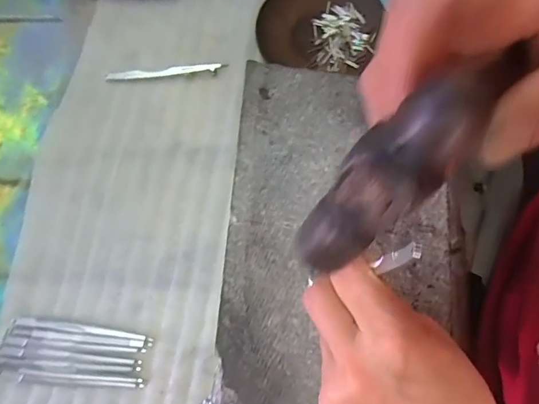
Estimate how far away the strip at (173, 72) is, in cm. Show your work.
Edge pixels: (104, 78), (224, 68)
True size ≈ 10.6 cm
Size in the image = sqrt((224 - 104)^2 + (78 - 68)^2) = 120 px
Focal length ≈ 440 px
Depth = focal length * true size / size in the image = 440 * 10.6 / 120 = 38.9 cm
